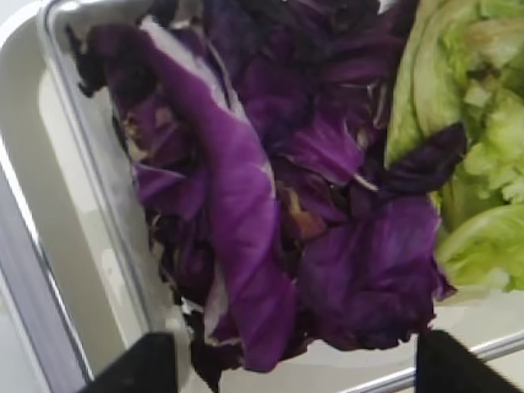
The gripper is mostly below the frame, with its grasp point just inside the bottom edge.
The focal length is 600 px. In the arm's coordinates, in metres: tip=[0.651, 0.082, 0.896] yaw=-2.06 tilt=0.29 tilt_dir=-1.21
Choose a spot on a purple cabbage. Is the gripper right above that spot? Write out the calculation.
Purple cabbage: at (267, 217)
Spot straight below the gripper: (254, 297)
Offset right in the picture ~ 0.004 m
Offset up in the picture ~ 0.025 m
Picture right, in the arm's axes = (cos(yaw), sin(yaw)) = (cos(-2.06), sin(-2.06)) = (-0.470, -0.883)
Picture up, in the arm's axes = (-sin(yaw), cos(yaw)) = (0.883, -0.470)
Move = offset right * picture right + offset up * picture up = 0.004 * (-0.470, -0.883) + 0.025 * (0.883, -0.470) = (0.020, -0.015) m
New position = tip + move = (0.651, 0.082) + (0.020, -0.015) = (0.671, 0.067) m
Distance to move = sqrt(0.020**2 + (-0.015)**2) = 0.025 m
Lined up (within 0.02 m)? 0.025 >= 0.02, so no
